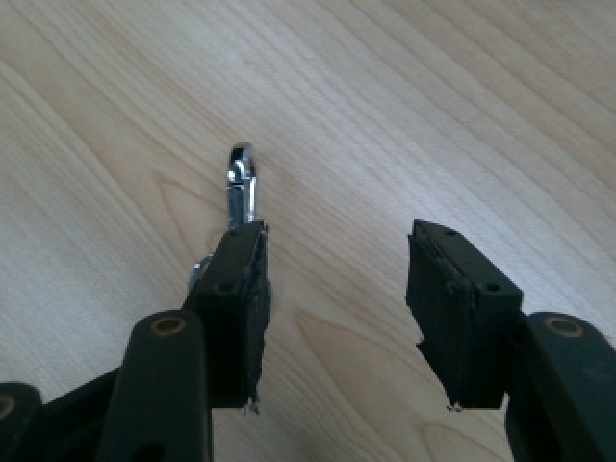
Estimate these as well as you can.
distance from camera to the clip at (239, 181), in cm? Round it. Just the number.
13
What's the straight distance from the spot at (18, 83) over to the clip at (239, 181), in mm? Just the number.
109
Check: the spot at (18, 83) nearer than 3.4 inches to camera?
no
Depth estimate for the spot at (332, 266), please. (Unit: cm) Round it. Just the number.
15
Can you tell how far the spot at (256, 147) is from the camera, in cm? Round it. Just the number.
16
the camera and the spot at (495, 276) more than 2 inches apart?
yes
